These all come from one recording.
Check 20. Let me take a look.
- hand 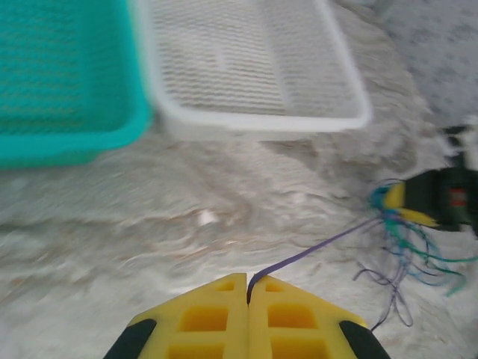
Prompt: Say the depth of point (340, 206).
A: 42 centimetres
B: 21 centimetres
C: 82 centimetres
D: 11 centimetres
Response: A: 42 centimetres

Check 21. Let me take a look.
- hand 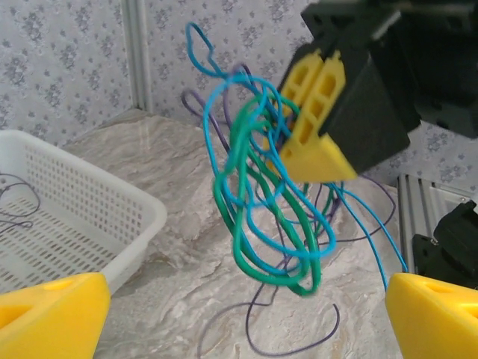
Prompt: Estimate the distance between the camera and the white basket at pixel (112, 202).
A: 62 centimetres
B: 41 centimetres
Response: B: 41 centimetres

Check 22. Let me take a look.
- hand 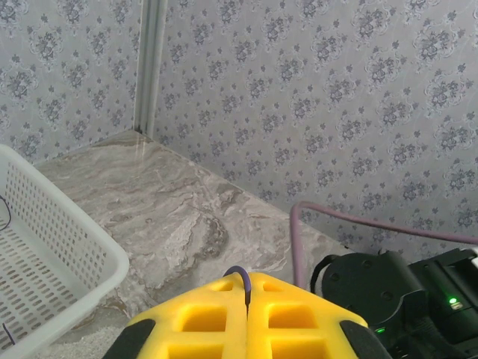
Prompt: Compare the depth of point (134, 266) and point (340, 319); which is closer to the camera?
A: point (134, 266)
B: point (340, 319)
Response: B: point (340, 319)

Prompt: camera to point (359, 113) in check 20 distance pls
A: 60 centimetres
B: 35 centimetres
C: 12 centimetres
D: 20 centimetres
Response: B: 35 centimetres

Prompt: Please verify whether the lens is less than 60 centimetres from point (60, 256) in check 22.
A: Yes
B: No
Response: A: Yes

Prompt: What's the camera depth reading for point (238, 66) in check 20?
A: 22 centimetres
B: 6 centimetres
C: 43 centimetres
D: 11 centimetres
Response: C: 43 centimetres

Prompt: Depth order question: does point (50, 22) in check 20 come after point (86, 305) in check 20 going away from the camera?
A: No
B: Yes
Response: B: Yes

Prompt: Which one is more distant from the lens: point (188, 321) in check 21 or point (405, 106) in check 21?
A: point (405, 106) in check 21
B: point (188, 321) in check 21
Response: B: point (188, 321) in check 21

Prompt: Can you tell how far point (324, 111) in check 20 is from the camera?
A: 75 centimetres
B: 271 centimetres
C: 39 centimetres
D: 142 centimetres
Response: C: 39 centimetres

